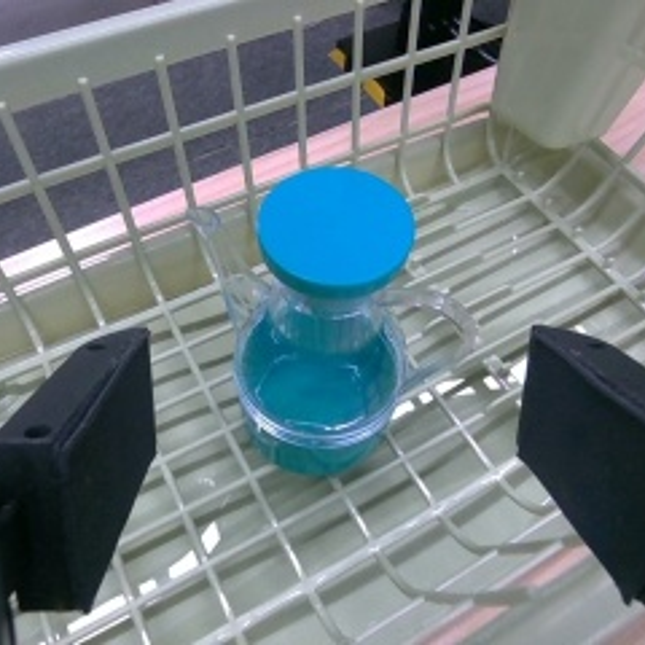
[INFO] width of the round blue lid in scene: 41 millimeters
